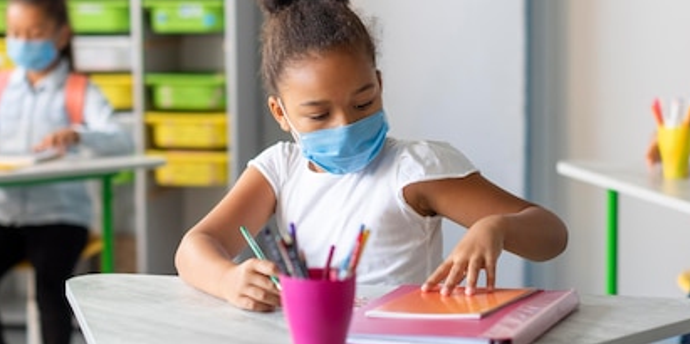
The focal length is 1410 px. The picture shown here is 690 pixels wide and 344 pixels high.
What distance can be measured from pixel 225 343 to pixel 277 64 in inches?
20.8

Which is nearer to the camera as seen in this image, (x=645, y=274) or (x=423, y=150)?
(x=423, y=150)

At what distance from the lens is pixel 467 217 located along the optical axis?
1964 millimetres

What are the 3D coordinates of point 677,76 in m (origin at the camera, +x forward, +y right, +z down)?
(4.26, 1.01, -0.29)

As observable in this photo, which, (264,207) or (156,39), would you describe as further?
(156,39)

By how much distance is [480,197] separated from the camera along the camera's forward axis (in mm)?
1966

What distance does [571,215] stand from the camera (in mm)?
4440

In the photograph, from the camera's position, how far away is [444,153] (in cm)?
201

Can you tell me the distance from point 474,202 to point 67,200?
1961 millimetres

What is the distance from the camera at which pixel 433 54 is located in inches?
175

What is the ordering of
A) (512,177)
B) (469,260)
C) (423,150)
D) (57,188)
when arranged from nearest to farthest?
(469,260)
(423,150)
(57,188)
(512,177)

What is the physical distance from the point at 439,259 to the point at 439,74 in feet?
7.99

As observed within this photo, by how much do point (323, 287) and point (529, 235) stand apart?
53cm

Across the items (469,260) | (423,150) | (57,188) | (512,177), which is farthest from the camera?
(512,177)

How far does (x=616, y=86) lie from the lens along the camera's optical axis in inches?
171

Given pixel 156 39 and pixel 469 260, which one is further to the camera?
pixel 156 39

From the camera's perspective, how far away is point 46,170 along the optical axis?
325 cm

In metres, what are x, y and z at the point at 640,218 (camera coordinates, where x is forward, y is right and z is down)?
(4.37, 0.92, 0.15)

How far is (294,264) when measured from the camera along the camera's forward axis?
1.38 meters

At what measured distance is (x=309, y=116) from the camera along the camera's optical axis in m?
1.90

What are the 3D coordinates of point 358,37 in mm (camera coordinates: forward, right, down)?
(1911, 18, -182)

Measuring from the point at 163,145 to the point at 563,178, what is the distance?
4.27ft

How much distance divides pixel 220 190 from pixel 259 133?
305 millimetres
